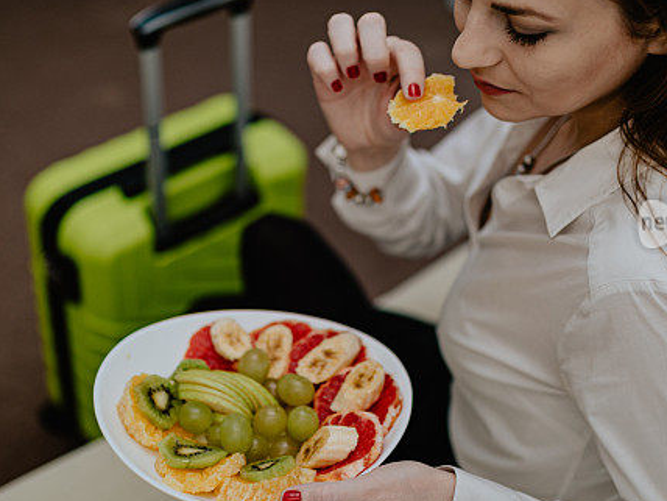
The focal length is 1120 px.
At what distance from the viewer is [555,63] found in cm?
104

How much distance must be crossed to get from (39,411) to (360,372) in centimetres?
107

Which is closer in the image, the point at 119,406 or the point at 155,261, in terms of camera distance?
the point at 119,406

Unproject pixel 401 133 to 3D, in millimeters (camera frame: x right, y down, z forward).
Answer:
(84, -145, 1389)

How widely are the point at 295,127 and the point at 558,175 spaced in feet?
5.51

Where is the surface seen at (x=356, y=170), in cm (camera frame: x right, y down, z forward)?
(3, -11, 149)

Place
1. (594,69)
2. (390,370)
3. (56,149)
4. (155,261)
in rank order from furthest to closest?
(56,149)
(155,261)
(390,370)
(594,69)

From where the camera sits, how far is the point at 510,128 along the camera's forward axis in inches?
56.8

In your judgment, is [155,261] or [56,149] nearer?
[155,261]

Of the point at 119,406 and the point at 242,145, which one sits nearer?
the point at 119,406

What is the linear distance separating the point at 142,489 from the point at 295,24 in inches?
75.4

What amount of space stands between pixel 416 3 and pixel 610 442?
96.4 inches

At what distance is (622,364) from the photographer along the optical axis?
1052mm

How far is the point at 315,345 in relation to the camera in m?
1.33

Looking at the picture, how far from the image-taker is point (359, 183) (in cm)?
150

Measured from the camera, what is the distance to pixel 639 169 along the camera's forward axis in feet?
3.78

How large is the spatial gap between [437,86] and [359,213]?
33 centimetres

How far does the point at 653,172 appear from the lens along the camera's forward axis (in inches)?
45.4

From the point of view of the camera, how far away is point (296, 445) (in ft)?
4.05

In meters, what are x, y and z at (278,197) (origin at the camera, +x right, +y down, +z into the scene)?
(-0.10, -0.09, 1.95)

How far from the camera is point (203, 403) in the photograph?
1.22 metres

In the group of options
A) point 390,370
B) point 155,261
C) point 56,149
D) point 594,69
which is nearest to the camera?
point 594,69

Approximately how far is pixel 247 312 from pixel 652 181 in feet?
1.63
